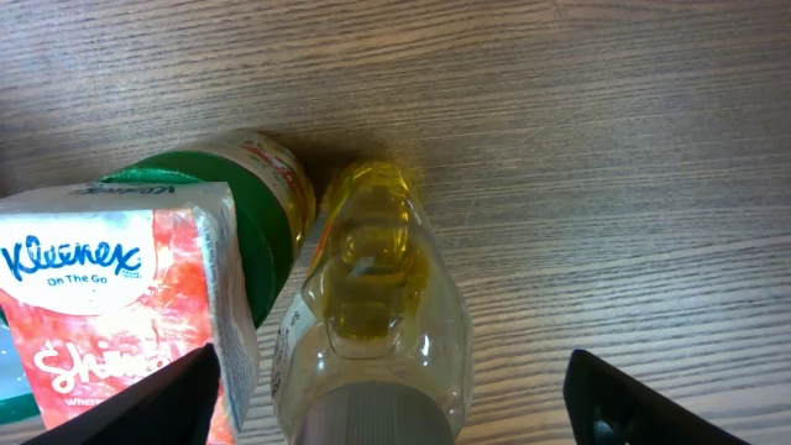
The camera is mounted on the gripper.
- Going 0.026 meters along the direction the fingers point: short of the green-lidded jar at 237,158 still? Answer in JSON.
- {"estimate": true}
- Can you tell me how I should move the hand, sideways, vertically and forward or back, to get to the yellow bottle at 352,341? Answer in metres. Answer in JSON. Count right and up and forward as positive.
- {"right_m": -0.009, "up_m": 0.004, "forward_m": 0.005}
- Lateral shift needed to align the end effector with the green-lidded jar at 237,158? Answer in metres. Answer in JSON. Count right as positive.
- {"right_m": -0.053}
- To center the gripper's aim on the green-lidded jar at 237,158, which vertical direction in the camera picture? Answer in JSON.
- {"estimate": "up"}
